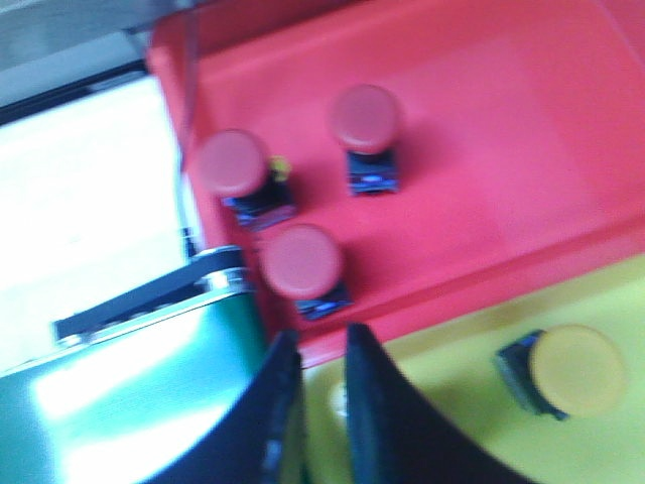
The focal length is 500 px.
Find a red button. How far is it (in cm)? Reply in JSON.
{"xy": [300, 259], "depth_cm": 23.9}
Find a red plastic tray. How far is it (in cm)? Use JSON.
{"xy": [520, 197], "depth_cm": 31.6}
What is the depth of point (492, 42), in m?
0.35
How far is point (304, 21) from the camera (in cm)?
37.0
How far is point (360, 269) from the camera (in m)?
0.31
